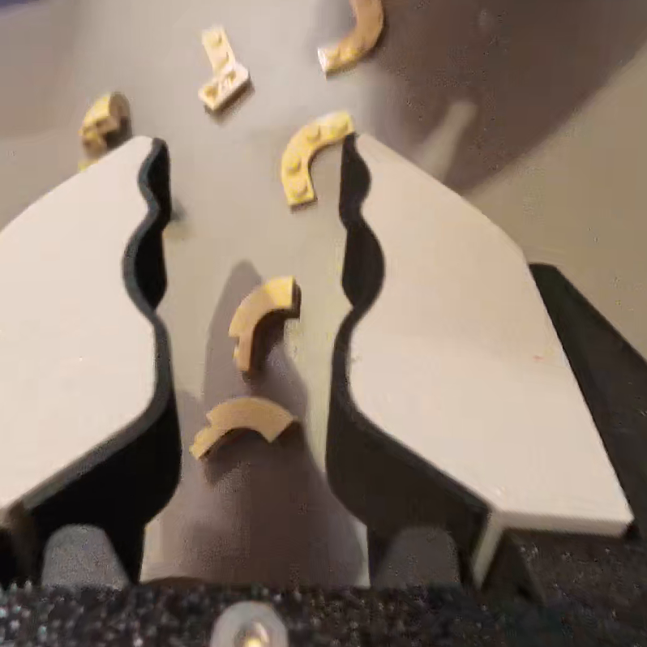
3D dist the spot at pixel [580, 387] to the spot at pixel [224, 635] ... 1.9 in
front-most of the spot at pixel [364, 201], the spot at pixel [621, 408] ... The spot at pixel [621, 408]
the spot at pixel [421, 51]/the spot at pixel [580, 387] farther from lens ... The spot at pixel [421, 51]
